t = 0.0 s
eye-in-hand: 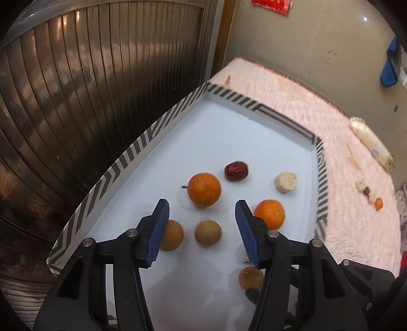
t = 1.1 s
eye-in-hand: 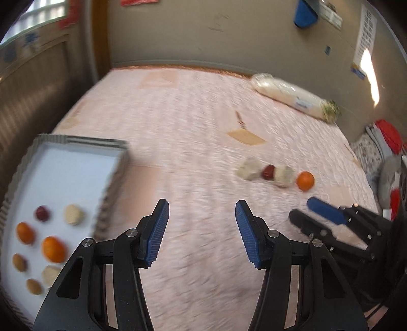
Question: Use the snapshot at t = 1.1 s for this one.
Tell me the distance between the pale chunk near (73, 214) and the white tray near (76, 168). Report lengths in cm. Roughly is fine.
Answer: 9 centimeters

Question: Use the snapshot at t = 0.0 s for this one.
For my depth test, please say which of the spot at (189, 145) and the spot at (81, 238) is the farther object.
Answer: the spot at (189, 145)

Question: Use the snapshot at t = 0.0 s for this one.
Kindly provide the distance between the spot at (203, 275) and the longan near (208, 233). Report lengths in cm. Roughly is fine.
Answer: 4 centimeters

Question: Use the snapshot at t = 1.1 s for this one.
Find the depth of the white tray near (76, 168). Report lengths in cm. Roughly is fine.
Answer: 19 centimeters

